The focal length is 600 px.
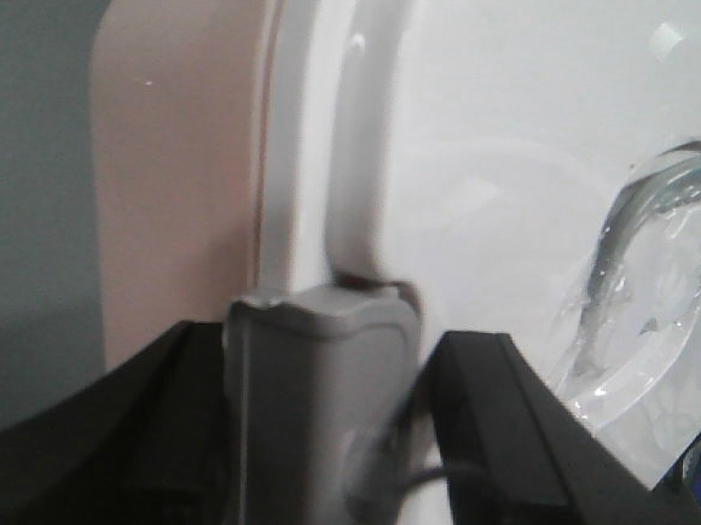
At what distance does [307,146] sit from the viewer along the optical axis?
0.292ft

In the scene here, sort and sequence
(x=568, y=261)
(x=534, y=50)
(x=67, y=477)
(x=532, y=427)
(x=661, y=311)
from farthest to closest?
(x=661, y=311)
(x=568, y=261)
(x=534, y=50)
(x=532, y=427)
(x=67, y=477)

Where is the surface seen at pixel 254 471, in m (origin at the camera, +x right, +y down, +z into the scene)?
(-0.016, 0.034, 0.098)

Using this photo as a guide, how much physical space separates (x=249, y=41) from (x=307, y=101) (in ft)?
0.04

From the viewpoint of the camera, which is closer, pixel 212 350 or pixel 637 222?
pixel 212 350

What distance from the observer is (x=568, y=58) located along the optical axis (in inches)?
4.54

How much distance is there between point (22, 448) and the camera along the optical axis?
7.0cm

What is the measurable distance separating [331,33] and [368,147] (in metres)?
0.02

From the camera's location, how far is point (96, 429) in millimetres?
77

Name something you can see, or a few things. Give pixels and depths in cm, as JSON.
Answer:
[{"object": "bin", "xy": [503, 158], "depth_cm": 11.4}]

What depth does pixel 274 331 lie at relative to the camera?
8.9 centimetres

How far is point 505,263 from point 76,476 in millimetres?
92

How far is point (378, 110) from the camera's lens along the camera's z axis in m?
0.09

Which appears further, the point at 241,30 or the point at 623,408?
the point at 623,408

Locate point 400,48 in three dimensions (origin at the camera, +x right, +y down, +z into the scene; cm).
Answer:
(0.7, -3.2, 8.8)

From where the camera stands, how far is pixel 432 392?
0.370ft

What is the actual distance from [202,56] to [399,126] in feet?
0.11

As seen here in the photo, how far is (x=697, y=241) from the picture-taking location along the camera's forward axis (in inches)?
8.53
